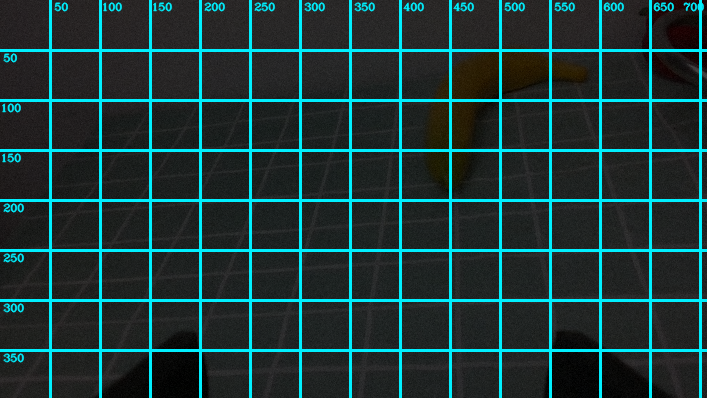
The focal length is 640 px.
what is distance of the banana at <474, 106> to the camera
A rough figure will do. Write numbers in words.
Forty-six centimetres

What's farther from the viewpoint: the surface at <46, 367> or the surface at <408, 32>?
The surface at <408, 32>

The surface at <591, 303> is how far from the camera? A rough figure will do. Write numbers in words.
Thirty-two centimetres

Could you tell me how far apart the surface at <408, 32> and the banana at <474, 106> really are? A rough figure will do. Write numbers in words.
Twelve centimetres

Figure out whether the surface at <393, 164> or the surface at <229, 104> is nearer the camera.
The surface at <393, 164>

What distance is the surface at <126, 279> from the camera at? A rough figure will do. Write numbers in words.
Forty-two centimetres

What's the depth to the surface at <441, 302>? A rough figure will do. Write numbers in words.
Thirty-five centimetres

